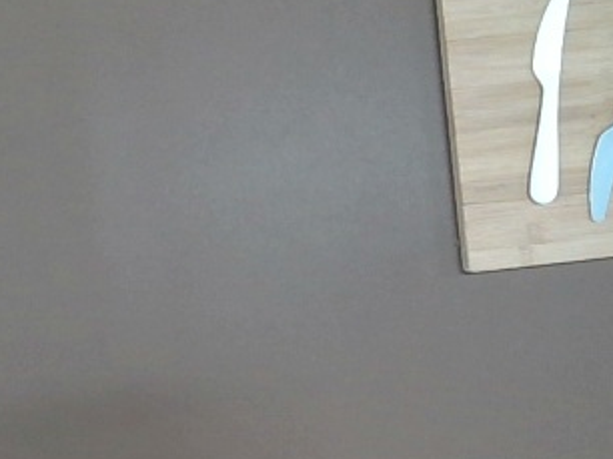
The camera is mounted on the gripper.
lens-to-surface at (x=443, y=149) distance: 25.8 inches
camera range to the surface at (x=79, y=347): 24.1 inches
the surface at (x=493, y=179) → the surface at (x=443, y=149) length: 1.9 inches
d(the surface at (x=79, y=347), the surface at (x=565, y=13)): 18.8 inches
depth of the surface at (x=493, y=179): 25.5 inches
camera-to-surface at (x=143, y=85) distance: 24.8 inches
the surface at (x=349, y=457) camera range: 25.0 inches
